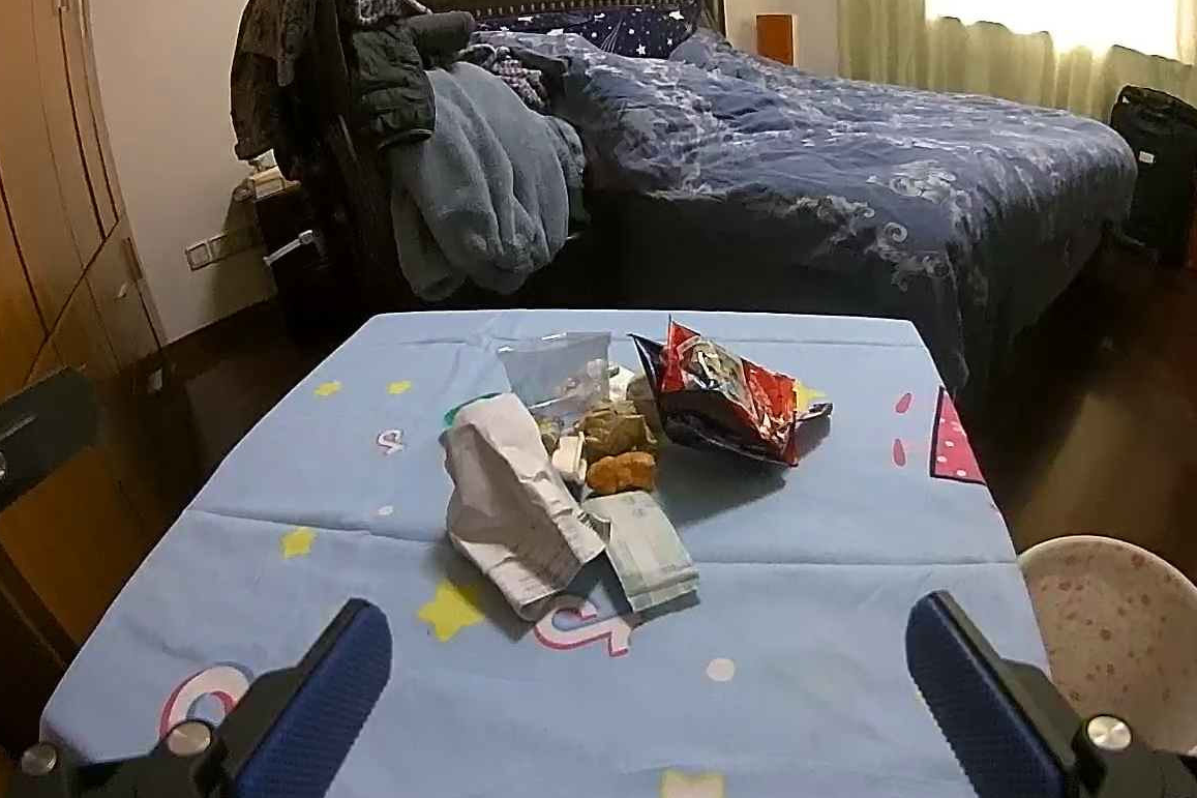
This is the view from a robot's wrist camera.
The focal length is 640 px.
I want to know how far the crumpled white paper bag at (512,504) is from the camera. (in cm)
The camera is 33.2 cm from the crumpled white paper bag at (512,504).
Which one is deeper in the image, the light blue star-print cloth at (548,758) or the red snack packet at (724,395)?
The red snack packet is the more distant one.
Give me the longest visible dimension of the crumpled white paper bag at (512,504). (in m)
About 0.113 m, I think.
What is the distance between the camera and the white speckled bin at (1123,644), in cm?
Roughly 42.2 cm.
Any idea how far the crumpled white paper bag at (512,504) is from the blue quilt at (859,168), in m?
0.749 m
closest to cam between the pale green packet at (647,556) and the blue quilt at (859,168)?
That's the pale green packet.
